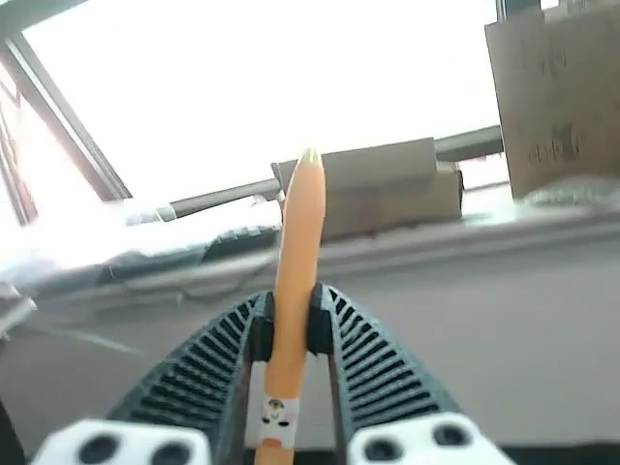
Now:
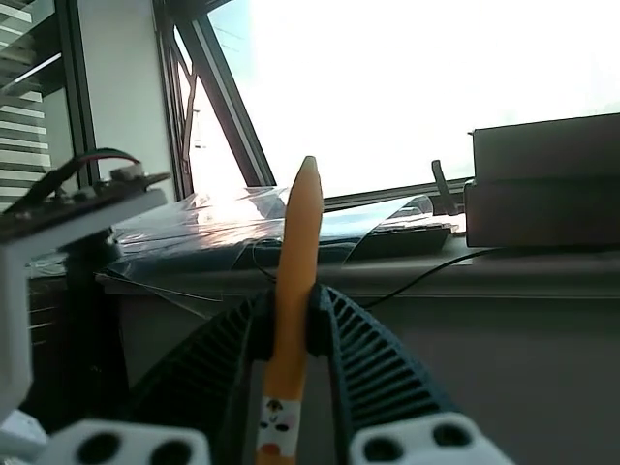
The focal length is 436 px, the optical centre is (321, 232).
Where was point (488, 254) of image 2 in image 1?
hidden
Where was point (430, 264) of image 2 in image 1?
[263, 259]
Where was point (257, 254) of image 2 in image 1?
[115, 270]
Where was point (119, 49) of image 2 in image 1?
out of view
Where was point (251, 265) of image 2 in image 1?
[113, 281]
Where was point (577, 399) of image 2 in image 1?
hidden
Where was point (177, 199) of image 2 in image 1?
[21, 220]
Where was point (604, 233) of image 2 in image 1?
[376, 220]
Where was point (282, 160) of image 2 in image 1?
[129, 163]
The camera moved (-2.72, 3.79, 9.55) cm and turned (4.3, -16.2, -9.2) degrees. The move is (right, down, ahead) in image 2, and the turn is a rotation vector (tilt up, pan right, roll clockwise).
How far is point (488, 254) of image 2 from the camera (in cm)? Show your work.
In image 1: hidden, so can't triangulate
Depth by eye ≈ 35.6 cm
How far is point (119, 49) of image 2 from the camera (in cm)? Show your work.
In image 1: out of view, so can't triangulate
Depth by eye ≈ 72.5 cm
